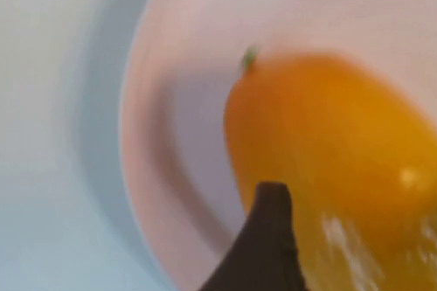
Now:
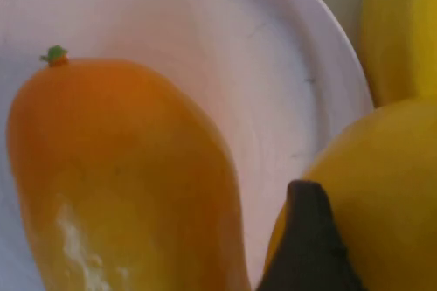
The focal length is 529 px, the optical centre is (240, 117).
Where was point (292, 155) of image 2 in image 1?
out of view
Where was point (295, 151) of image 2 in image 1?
out of view
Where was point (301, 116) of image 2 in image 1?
out of view
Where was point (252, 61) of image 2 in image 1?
out of view
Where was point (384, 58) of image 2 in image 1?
out of view
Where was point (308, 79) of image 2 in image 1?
out of view
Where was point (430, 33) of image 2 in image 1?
out of view
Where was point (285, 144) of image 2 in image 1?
out of view
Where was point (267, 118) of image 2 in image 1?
out of view
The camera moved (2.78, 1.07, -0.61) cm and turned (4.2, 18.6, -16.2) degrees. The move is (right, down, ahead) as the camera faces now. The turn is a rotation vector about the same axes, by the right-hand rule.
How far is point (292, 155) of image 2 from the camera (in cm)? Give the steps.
Same point in image 1: out of view, so can't triangulate
Estimated depth ≈ 21.3 cm
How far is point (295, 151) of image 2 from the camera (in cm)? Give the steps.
Same point in image 1: out of view, so can't triangulate
Estimated depth ≈ 21.3 cm
